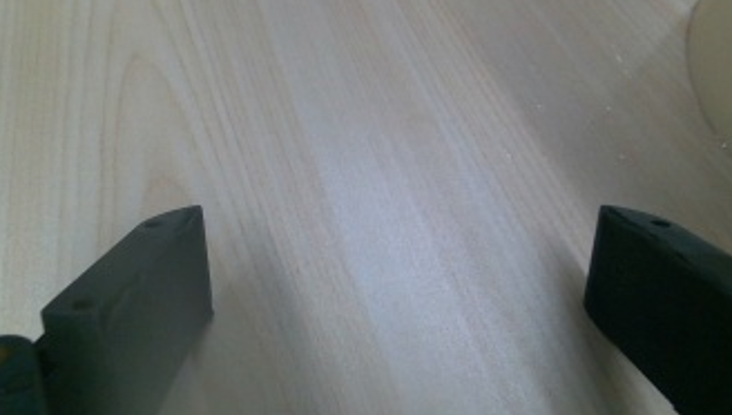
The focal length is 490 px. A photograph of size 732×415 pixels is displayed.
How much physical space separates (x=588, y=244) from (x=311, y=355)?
66 millimetres

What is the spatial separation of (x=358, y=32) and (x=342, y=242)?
68mm

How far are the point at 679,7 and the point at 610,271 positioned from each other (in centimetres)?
10.9

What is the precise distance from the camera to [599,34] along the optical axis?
0.143 m

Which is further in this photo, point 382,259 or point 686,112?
point 686,112

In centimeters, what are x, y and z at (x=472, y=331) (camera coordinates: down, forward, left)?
(2.6, 10.0, -2.2)

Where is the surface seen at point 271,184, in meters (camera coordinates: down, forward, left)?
(-0.006, 0.116, 0.023)

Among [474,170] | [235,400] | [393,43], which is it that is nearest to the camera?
[235,400]

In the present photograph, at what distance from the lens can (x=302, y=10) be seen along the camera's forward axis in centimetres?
14.6

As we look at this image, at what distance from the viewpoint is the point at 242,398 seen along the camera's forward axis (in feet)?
0.305

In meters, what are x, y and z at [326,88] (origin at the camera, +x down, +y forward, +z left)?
(-0.032, 0.132, 0.011)

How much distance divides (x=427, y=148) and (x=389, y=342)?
50 mm

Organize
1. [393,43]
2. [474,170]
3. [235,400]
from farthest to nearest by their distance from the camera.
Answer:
1. [393,43]
2. [474,170]
3. [235,400]

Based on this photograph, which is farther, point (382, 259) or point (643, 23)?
point (643, 23)

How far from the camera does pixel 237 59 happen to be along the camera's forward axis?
0.447 feet

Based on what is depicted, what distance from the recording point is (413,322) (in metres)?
0.101

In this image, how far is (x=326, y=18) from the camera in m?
0.145

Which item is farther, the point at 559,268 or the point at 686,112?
the point at 686,112

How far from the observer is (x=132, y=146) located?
121mm

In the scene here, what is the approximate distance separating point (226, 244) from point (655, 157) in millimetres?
107

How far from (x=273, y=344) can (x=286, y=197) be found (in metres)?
0.035

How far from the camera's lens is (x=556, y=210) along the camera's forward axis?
11.4cm

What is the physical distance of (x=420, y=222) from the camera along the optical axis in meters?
0.112
